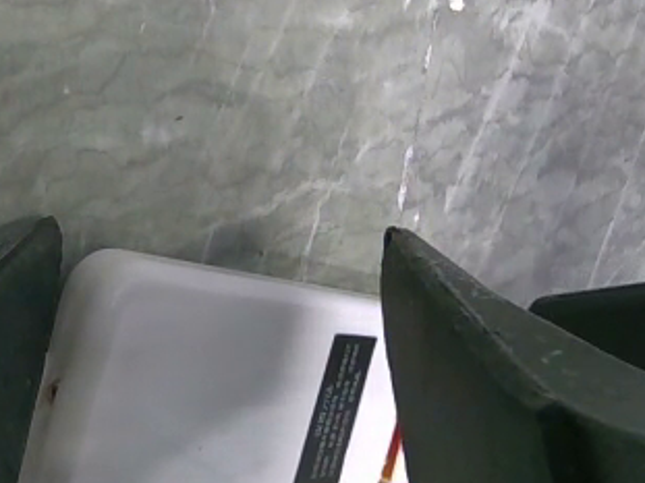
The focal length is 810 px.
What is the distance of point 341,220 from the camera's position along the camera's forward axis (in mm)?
210

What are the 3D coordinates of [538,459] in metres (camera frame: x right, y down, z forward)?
(0.018, 0.018, 0.072)

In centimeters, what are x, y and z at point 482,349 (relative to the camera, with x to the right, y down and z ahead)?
(1.7, 1.2, 9.3)

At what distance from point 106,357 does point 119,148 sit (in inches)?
1.60

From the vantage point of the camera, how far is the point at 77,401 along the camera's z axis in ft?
0.471

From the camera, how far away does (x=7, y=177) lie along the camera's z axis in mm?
141

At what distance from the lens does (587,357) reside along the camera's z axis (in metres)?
0.093

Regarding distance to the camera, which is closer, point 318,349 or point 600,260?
point 318,349

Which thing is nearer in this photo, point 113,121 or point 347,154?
point 113,121

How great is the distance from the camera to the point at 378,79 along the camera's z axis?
0.685 feet

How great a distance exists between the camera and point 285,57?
183 millimetres

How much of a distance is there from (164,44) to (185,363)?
63 mm

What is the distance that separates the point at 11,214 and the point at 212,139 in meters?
0.048

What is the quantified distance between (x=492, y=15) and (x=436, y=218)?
6.2cm

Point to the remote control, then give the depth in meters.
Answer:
(189, 411), 0.162 meters

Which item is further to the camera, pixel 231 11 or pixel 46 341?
pixel 231 11

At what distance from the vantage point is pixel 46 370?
0.144 meters

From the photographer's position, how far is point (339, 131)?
202mm
